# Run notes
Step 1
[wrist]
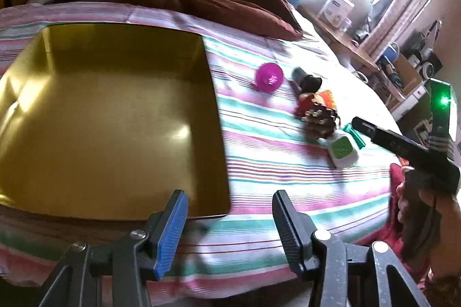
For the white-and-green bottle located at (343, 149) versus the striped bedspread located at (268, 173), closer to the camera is the striped bedspread.
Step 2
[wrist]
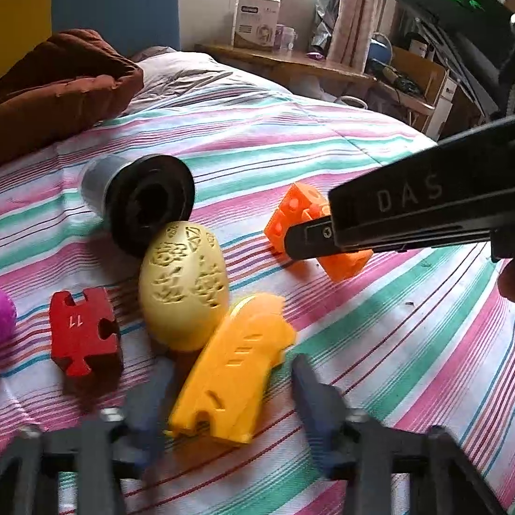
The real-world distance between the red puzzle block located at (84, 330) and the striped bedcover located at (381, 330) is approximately 5.9 inches.
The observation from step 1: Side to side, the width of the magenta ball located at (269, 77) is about 2.4 inches.
